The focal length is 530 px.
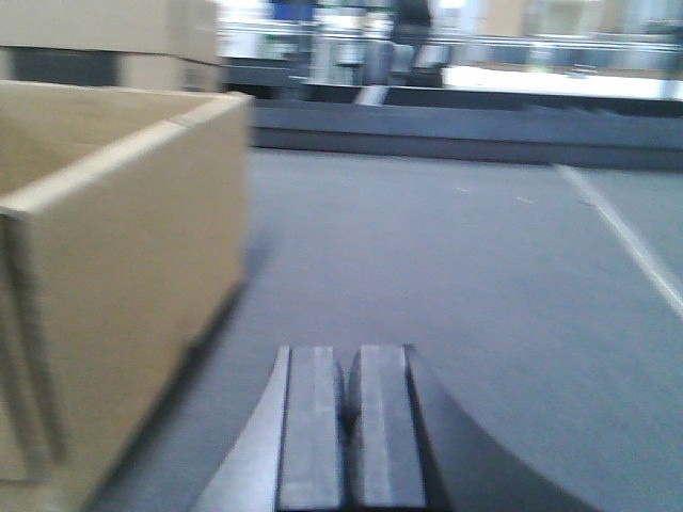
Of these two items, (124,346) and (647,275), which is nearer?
(124,346)

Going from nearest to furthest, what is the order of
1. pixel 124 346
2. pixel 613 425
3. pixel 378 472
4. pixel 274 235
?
pixel 378 472 < pixel 124 346 < pixel 613 425 < pixel 274 235

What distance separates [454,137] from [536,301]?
1.638 feet

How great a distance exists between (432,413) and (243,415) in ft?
1.028

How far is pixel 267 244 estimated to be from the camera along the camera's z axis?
2.090ft

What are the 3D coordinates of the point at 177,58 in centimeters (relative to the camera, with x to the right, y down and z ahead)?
(-29.6, -33.1, 96.3)

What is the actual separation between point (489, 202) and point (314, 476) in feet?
2.430

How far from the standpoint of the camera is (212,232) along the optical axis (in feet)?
1.401

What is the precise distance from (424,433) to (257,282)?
48.1cm

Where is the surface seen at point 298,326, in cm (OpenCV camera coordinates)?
(-3.8, 8.0, 47.9)

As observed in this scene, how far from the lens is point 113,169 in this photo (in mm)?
271

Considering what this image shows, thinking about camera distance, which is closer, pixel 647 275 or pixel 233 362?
pixel 233 362

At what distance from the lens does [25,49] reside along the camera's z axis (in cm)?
98.6

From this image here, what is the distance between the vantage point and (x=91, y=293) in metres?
0.263

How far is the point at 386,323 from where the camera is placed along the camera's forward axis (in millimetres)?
486

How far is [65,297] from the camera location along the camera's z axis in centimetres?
24.4

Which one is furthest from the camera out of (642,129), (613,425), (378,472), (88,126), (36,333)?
(642,129)

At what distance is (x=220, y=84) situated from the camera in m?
1.156

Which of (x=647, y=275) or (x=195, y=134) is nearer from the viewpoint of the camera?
(x=195, y=134)

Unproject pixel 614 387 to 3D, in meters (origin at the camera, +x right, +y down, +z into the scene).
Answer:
(0.213, 0.116, 0.414)

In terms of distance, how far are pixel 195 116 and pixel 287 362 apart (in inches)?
12.15

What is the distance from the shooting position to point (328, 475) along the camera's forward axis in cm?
7.6

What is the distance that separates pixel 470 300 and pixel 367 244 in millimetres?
159
